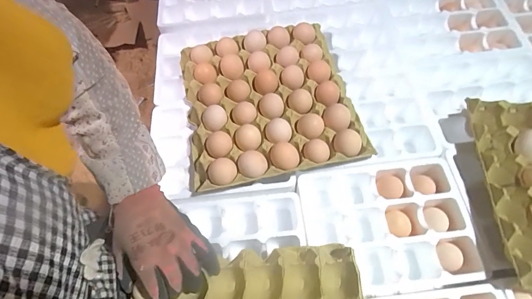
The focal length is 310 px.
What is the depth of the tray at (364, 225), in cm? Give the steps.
Endpoints: (308, 242), (469, 214)
Real span ≈ 25.8 cm
Span in the image = √((469 - 308)² + (242 - 214)²) = 163 px
Depth = focal length · real span / span in the image = 310 · 25.8 / 163 = 49.1 cm
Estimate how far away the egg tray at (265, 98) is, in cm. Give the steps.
Endpoints: (189, 188), (373, 146)
Real span ≈ 32.2 cm
Span in the image = √((373 - 189)² + (188 - 146)²) = 189 px
Depth = focal length · real span / span in the image = 310 · 32.2 / 189 = 52.8 cm
